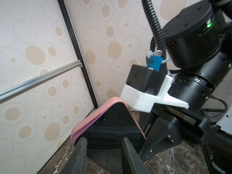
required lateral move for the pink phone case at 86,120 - Left
